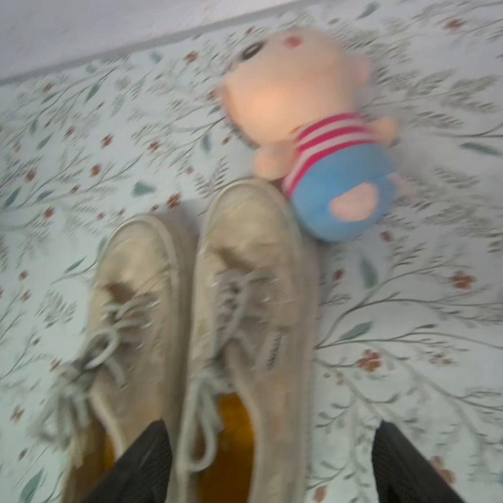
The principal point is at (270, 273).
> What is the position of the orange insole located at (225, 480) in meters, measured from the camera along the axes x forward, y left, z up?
(0.182, 0.027, -0.119)
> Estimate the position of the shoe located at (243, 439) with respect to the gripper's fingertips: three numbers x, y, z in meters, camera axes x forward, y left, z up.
(0.088, 0.017, -0.045)
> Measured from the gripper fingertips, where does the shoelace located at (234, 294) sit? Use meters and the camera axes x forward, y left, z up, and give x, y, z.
(0.119, 0.027, 0.033)
